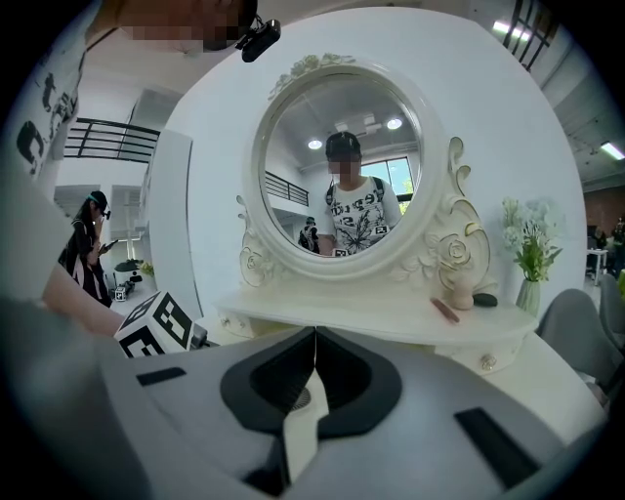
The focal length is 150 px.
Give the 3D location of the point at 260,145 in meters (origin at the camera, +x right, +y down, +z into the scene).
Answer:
(-0.180, -0.355, 0.411)

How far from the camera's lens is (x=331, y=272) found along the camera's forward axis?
330 mm

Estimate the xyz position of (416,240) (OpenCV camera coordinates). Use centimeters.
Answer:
(19.3, -2.3, 24.7)

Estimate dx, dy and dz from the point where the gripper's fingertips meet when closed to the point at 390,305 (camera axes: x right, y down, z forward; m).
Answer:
(0.164, 0.056, 0.171)

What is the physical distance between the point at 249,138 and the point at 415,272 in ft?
2.012

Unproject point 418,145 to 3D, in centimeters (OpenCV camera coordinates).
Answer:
(21.9, -22.5, 23.2)

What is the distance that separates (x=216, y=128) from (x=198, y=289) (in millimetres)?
987

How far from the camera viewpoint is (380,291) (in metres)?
0.293

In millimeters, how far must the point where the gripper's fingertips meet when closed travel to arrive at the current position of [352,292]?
236

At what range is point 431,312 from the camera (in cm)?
22.1

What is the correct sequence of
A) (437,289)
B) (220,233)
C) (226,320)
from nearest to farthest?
(437,289)
(226,320)
(220,233)

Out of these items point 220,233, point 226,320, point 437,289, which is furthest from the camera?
point 220,233

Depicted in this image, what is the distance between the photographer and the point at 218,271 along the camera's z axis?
0.629 m

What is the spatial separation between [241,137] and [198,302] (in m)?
1.041

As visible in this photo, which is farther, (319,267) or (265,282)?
(265,282)

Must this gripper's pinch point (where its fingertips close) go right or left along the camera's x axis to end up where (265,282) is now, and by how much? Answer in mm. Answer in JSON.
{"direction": "left", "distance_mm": 146}

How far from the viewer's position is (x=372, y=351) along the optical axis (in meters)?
0.065

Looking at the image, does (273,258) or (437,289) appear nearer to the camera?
(437,289)

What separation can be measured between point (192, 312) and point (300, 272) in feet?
3.292

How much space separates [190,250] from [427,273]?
118.2 cm

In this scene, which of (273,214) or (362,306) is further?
(273,214)

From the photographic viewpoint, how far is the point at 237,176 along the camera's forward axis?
48.1cm

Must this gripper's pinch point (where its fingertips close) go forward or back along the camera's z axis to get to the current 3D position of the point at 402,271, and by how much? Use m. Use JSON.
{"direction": "forward", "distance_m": 0.165}

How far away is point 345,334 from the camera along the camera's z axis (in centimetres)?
9.1

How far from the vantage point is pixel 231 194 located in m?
0.506

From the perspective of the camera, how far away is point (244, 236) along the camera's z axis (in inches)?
18.03

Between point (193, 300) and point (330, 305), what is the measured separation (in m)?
1.036
